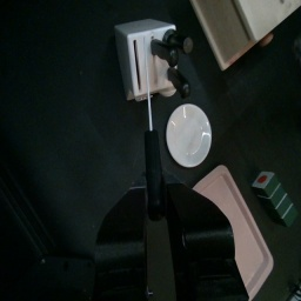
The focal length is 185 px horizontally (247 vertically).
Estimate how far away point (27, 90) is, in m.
0.336
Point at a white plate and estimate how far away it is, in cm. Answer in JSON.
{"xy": [189, 133], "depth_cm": 37.4}
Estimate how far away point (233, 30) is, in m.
0.326
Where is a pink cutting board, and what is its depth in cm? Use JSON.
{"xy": [241, 231], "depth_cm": 38.9}
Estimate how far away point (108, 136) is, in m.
0.355
